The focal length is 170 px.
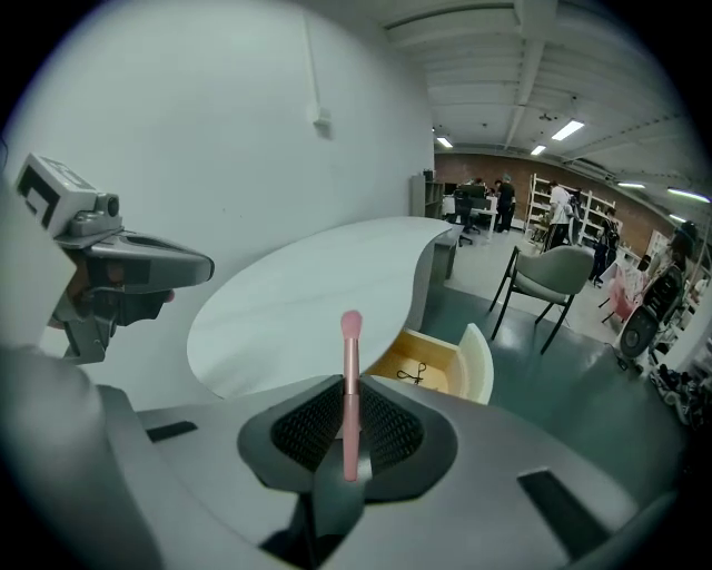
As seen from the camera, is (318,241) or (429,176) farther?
(429,176)

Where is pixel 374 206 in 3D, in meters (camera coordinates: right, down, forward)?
(0.156, -0.615, 1.111)

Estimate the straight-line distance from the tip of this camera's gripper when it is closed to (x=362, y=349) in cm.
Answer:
13.0

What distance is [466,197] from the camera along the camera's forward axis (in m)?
2.702

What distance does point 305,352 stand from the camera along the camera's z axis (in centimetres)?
23.7

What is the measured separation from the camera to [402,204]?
1.401 meters

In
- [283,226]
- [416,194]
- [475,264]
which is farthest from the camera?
[475,264]

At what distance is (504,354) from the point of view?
0.881 m

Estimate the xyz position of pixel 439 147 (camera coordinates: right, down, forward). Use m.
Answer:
(2.598, -4.329, 3.745)

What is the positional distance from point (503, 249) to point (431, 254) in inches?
134.16

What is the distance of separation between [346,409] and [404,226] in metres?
0.837

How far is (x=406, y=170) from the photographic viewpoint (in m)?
1.302

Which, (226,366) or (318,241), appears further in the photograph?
(318,241)

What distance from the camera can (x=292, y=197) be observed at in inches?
26.01

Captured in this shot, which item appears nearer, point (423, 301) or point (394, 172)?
point (423, 301)

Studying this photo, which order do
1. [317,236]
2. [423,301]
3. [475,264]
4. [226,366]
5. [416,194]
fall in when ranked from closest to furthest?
1. [226,366]
2. [317,236]
3. [423,301]
4. [416,194]
5. [475,264]

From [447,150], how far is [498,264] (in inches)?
157.03

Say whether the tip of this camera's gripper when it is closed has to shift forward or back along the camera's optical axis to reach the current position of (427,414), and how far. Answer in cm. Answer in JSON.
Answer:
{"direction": "back", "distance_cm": 4.8}

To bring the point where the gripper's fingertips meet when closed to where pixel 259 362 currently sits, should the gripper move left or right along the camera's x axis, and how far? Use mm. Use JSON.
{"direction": "left", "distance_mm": 132}

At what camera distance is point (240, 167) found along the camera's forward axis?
46.0 centimetres

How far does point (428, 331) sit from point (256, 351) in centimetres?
118.5

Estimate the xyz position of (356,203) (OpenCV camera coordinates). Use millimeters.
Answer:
(27, -558, 969)

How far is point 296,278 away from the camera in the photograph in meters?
0.432

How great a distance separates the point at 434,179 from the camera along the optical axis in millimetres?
1538

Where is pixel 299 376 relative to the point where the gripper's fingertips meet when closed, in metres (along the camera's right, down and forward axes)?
(-0.062, 0.056, 0.097)

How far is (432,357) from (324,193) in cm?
84.9

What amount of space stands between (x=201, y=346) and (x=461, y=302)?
67.26 inches
